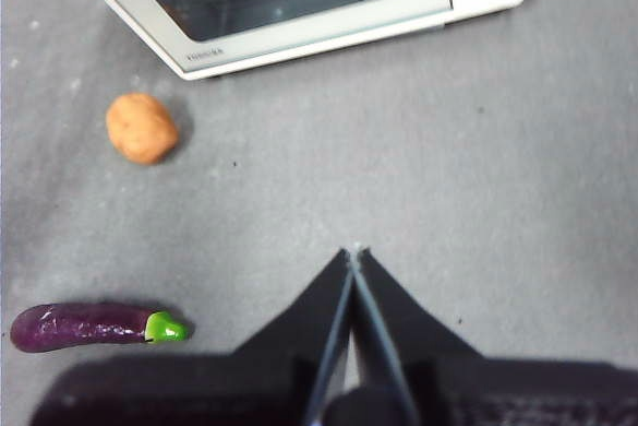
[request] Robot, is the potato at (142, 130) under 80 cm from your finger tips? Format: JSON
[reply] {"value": true}
